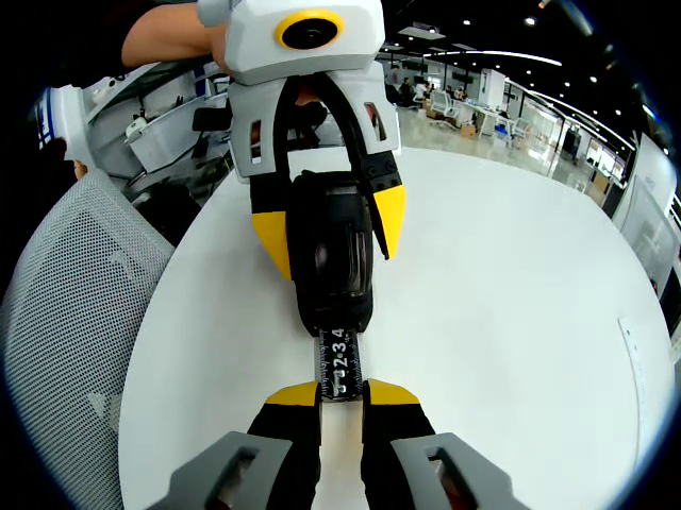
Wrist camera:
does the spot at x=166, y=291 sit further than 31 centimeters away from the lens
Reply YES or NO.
NO.
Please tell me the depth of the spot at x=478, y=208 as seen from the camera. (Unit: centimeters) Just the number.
24.5
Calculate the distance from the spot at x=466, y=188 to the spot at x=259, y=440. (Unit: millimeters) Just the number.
362
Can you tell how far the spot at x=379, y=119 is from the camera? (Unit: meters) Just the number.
0.110
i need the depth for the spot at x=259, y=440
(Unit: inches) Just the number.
1.9
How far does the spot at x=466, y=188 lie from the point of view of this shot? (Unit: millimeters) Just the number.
286
